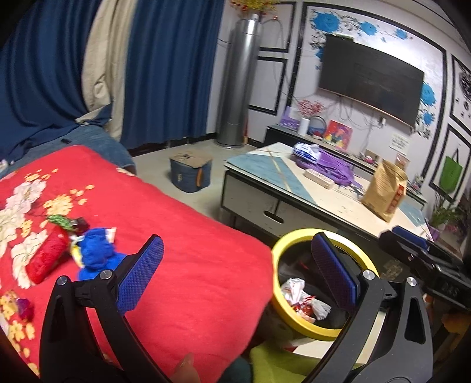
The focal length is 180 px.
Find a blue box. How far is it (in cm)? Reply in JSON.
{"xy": [191, 174], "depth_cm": 128.8}
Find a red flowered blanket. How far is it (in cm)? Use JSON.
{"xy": [191, 250], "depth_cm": 22.8}
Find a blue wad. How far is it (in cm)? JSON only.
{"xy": [94, 253], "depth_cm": 13.5}
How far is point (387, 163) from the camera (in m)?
0.61
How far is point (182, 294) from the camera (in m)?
0.17
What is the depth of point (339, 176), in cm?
89.9
